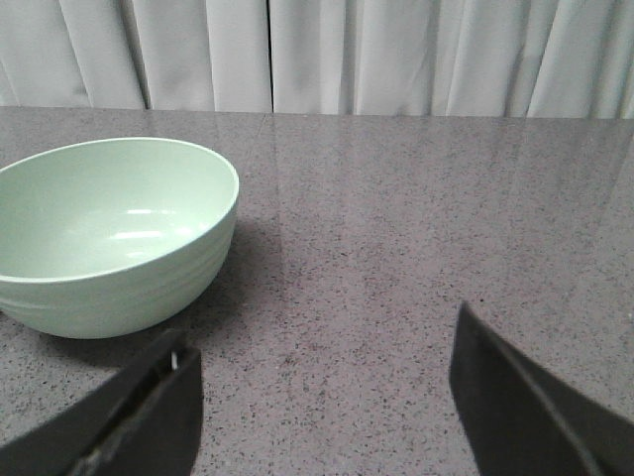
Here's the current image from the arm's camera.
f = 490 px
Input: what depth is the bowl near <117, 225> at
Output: 44.7 centimeters.
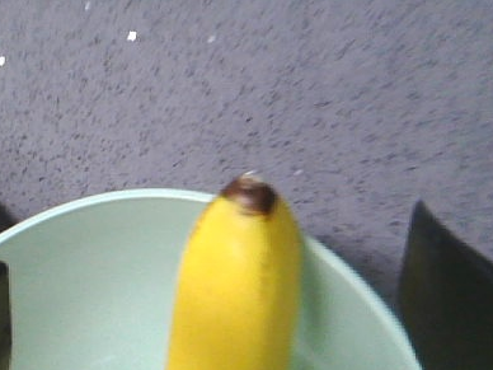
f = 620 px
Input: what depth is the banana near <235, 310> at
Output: 18.7 centimeters.
